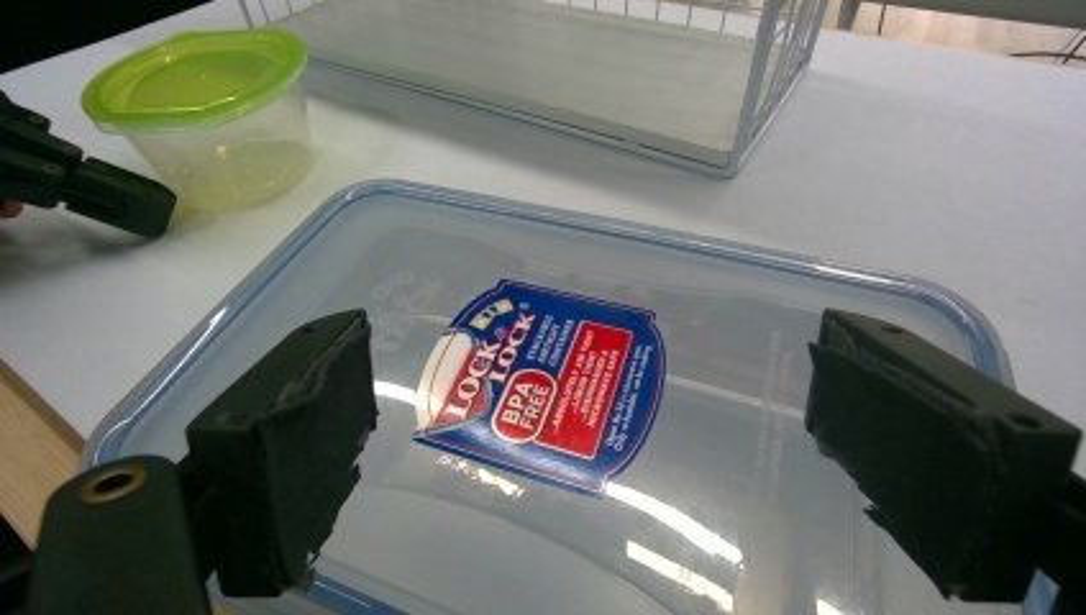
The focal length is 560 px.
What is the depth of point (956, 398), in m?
0.069
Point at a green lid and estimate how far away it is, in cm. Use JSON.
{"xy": [206, 78], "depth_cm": 29.2}
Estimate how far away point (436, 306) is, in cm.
24.6
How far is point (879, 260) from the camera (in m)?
0.252
